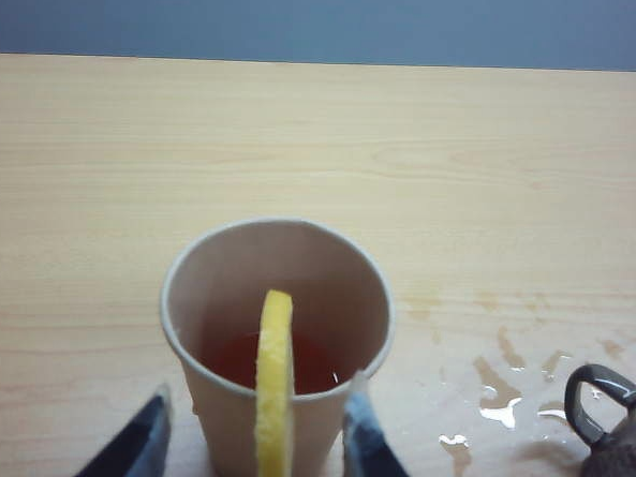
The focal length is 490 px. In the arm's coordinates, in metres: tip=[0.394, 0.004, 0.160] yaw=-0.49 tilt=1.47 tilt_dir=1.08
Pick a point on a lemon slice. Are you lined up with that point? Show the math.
Lemon slice: pixel (275, 351)
Going straight down, the gripper lands at: (255, 441)
Gap right in the image ≈ 0.004 m
Gap up in the image ≈ 0.016 m
Image right, in the arm's axes = (cos(yaw), sin(yaw)) = (cos(-0.49), sin(-0.49)) = (0.882, -0.471)
Image up, in the arm's axes = (-sin(yaw), cos(yaw)) = (0.471, 0.882)
Move = gap right × image right + gap up × image up = 0.004 × (0.882, -0.471) + 0.016 × (0.471, 0.882) = (0.011, 0.012) m
New position = tip + move = (0.394, 0.004) + (0.011, 0.012) = (0.405, 0.016) m
Length of the move = √(0.011² + 0.012²) = 0.016 m
Lined up (within 0.02 m)? 0.016 < 0.02, so yes
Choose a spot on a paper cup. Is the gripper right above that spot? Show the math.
Paper cup: pixel (218, 283)
Going straight down, the gripper lands at: (255, 441)
Gap right in the image ≈ -0.022 m
Gap up in the image ≈ 0.082 m
Image right, in the arm's axes = (cos(yaw), sin(yaw)) = (cos(-0.49), sin(-0.49)) = (0.882, -0.471)
Image up, in the arm's axes = (-sin(yaw), cos(yaw)) = (0.471, 0.882)
Move = gap right × image right + gap up × image up = -0.022 × (0.882, -0.471) + 0.082 × (0.471, 0.882) = (0.019, 0.083) m
New position = tip + move = (0.394, 0.004) + (0.019, 0.083) = (0.413, 0.087) m
Length of the move = √(0.019² + 0.083²) = 0.085 m
Lined up (within 0.02 m)? 0.085 ≥ 0.02, so no
